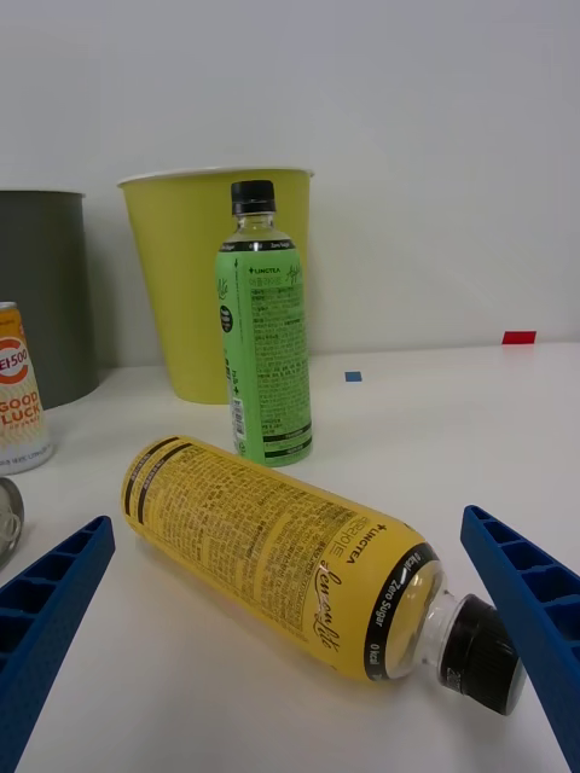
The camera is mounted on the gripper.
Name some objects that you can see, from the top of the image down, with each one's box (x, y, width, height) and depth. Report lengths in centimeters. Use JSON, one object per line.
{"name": "yellow bucket", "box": [118, 168, 194, 235], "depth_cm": 43.6}
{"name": "green bottle", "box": [216, 180, 96, 286], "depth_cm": 31.8}
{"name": "dark gray bucket", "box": [0, 190, 98, 218], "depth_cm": 49.3}
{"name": "yellow bottle", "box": [122, 436, 402, 278], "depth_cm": 16.7}

